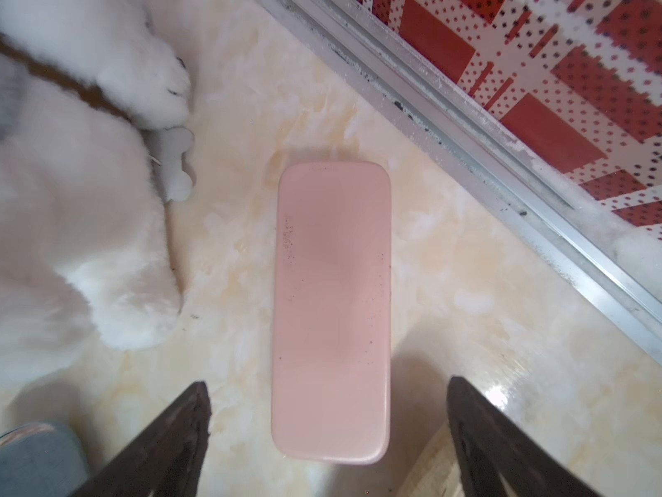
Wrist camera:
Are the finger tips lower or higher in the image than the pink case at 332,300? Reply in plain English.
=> In the image, the finger tips appear lower than the pink case at 332,300.
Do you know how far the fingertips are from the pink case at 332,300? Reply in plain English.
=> Around 7.4 cm, I'd say.
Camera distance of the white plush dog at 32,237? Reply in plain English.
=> I'd estimate 11.0 cm.
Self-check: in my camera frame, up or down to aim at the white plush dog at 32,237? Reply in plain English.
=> The answer is up.
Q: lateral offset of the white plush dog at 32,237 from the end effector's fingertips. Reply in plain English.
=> Roughly 11.7 cm left.
